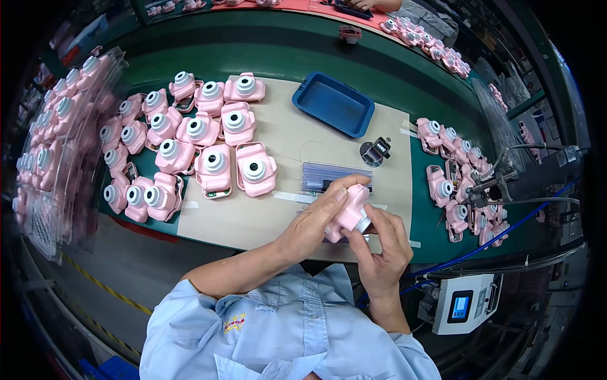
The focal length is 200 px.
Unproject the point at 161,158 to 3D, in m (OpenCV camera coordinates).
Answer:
(-0.245, -0.070, 0.278)

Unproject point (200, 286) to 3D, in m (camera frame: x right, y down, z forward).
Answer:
(-0.151, 0.136, 0.248)

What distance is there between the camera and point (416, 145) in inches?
15.64

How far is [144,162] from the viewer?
295mm

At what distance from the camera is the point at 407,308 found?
0.596 m

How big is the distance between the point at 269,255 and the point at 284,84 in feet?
1.126

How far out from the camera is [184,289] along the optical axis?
23.4cm

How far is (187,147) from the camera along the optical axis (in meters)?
0.290

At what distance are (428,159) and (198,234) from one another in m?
0.523

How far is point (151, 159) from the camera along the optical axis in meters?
0.293

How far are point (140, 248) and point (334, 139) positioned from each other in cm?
120.1

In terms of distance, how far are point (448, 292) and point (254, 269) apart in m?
0.605

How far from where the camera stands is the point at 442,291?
0.449 metres

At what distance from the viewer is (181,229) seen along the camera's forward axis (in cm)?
29.6

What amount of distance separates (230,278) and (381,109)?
1.508 feet

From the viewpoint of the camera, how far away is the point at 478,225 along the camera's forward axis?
360mm

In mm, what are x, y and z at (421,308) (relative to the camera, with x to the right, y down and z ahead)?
(488, 442, 573)

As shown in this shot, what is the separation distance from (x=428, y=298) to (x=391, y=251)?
650mm
